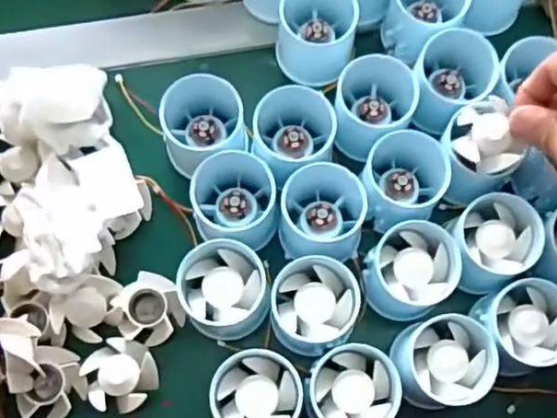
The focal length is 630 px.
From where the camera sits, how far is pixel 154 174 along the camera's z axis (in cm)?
44.2

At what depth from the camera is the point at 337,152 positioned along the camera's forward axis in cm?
44.8

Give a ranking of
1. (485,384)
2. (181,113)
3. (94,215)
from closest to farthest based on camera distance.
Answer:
(485,384) → (94,215) → (181,113)

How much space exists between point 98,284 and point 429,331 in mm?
206

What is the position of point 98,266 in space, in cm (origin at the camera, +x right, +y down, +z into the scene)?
(-11.6, 3.8, 41.3)

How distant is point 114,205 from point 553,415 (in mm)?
309

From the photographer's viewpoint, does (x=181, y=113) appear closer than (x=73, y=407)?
No

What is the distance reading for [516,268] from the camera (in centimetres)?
38.2

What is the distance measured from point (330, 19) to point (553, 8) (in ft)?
0.534

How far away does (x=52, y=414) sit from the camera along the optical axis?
1.261 ft

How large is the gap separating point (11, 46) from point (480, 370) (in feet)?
1.264

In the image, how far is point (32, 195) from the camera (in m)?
0.405

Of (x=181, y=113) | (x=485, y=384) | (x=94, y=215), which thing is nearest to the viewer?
(x=485, y=384)

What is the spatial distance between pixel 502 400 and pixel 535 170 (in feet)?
0.492

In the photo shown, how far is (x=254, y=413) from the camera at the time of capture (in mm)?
357

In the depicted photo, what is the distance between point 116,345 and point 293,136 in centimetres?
17.4

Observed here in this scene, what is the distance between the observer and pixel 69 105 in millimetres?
408

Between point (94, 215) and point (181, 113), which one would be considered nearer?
point (94, 215)

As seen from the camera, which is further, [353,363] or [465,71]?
[465,71]

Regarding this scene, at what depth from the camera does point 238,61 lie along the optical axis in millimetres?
469

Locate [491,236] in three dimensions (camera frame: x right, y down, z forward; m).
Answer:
(0.132, 0.017, 0.388)

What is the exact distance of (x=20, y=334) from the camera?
0.371m

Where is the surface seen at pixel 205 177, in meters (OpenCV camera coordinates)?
(-0.048, -0.020, 0.425)
